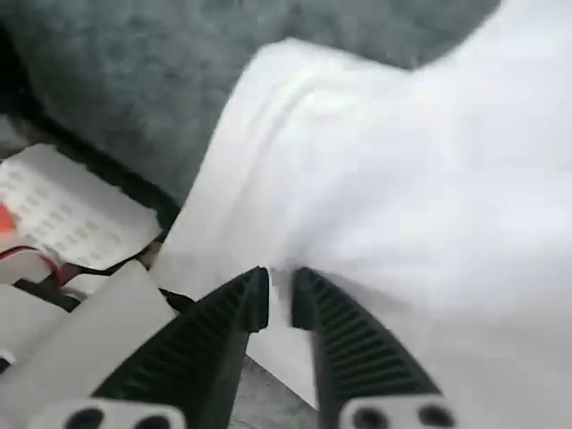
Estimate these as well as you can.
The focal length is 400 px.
Depth to the white shirt at <402, 179>, please.
The estimated depth of the white shirt at <402, 179> from the camera is 11.5 centimetres.
Estimate the true distance between the spot at pixel <448, 280> and the white shirt at <402, 179>.
The distance separating the spot at pixel <448, 280> and the white shirt at <402, 179> is roughly 3.3 centimetres.
Looking at this photo, what's the depth of the spot at pixel <314, 185>?
The spot at pixel <314, 185> appears at a camera distance of 12.6 centimetres.
Range to the spot at pixel <412, 191>?
The image puts the spot at pixel <412, 191> at a depth of 11.5 centimetres.
Order the spot at pixel <240, 411> and the spot at pixel <229, 113> by distance to the camera: which is closest?
The nearer to the camera, of the spot at pixel <240, 411> and the spot at pixel <229, 113>, is the spot at pixel <229, 113>.
whats closer to the camera the spot at pixel <59, 57> or the spot at pixel <448, 280>
The spot at pixel <59, 57> and the spot at pixel <448, 280> differ in depth, and the closer of them is the spot at pixel <448, 280>.
Estimate the camera's range to the spot at pixel <98, 197>.
The estimated depth of the spot at pixel <98, 197> from the camera is 15.7 centimetres.
